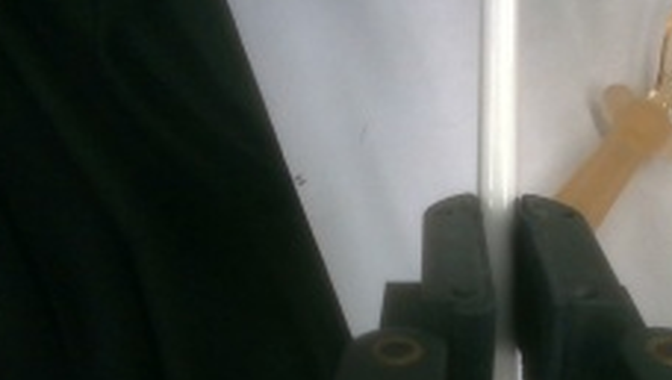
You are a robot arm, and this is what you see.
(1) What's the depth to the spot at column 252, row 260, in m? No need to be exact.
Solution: 0.22 metres from the camera.
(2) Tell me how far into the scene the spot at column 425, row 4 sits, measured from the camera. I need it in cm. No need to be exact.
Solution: Roughly 18 centimetres.
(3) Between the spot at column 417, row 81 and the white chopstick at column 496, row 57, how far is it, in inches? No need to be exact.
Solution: Roughly 4 inches.
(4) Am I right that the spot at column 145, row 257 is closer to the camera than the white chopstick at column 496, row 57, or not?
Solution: no
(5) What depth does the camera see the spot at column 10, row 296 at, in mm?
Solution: Approximately 223 millimetres.
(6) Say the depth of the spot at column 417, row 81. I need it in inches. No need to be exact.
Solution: 7 inches, roughly.
